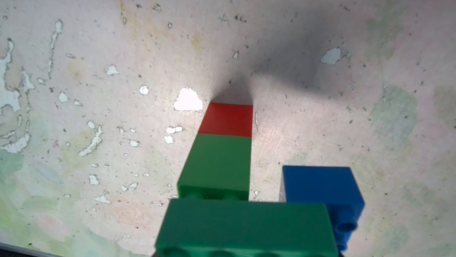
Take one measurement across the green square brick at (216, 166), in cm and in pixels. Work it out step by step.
True span ≈ 3.1 cm
Edge pixels: (184, 165), (250, 168)
Apparent span = √((250 − 184)² + (168 − 165)²) = 66 px
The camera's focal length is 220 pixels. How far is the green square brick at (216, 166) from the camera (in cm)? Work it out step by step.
Depth = focal length × true span / apparent span = 220 × 3.1 / 66 = 10.3 cm
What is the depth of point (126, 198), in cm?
21.7
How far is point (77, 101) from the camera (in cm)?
16.6
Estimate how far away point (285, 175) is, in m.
0.099
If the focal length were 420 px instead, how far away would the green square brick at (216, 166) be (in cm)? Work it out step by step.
Depth = focal length × true span / apparent span = 420 × 3.1 / 66 = 19.7 cm
